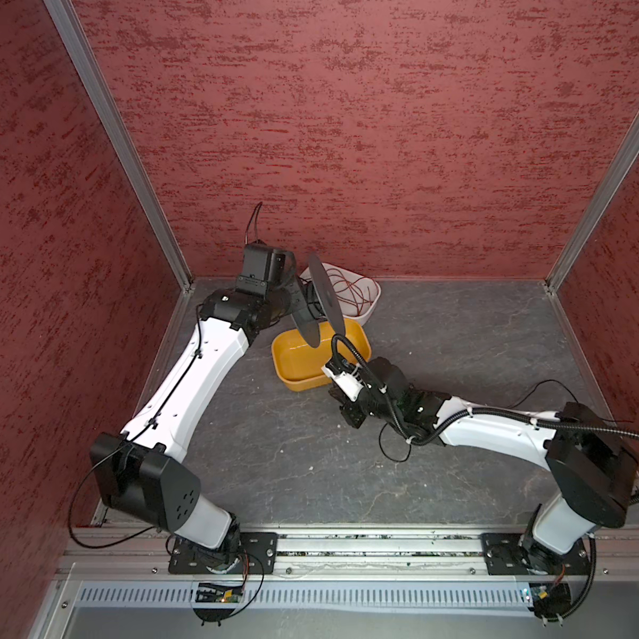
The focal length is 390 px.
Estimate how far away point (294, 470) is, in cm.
86.8
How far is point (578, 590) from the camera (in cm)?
72.6
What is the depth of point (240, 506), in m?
0.823
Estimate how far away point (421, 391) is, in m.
0.688
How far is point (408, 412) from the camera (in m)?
0.649
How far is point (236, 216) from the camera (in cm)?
108.6
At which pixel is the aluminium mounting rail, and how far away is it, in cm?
(306, 556), 77.3 cm
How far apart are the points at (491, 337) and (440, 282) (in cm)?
25.5
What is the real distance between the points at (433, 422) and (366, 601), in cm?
39.0
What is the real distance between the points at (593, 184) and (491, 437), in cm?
81.8
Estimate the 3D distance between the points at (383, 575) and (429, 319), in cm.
66.1
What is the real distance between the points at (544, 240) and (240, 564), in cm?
113.1
